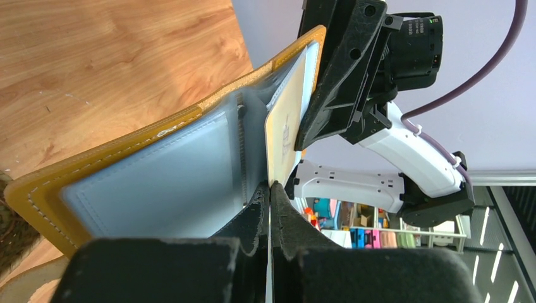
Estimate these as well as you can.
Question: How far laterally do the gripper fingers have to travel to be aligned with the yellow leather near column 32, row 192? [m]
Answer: That's 0.063 meters to the left.

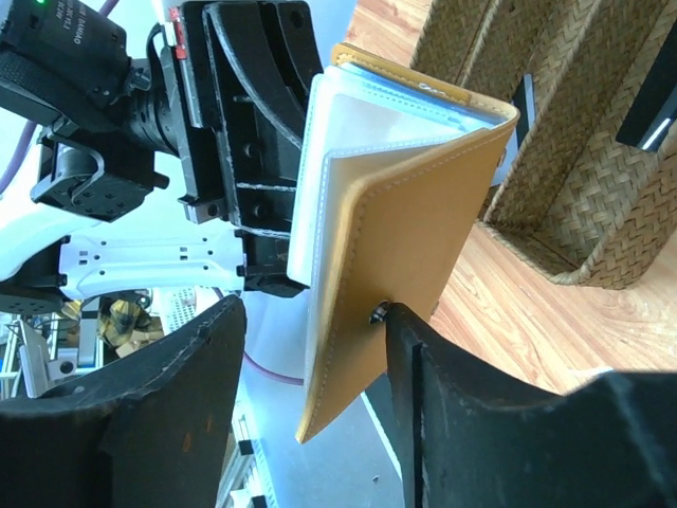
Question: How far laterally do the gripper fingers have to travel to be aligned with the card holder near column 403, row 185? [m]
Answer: That's 0.024 meters to the right.

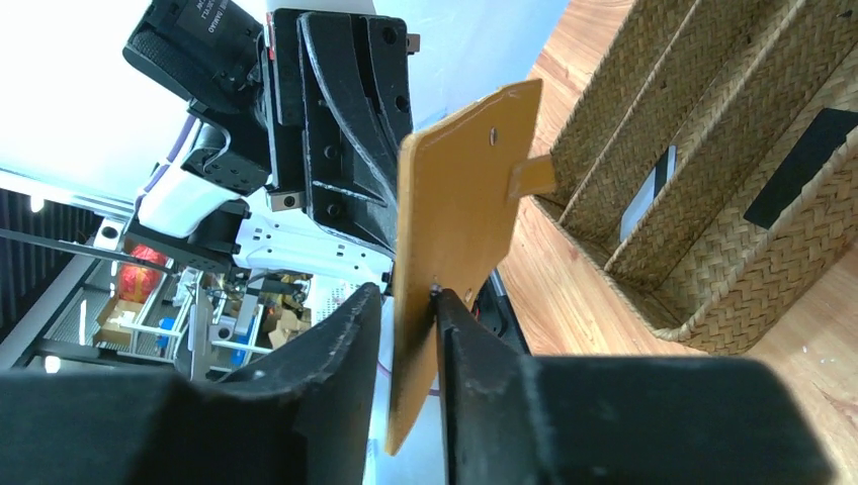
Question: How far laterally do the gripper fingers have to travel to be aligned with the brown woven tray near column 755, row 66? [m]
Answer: That's 0.219 meters to the right.

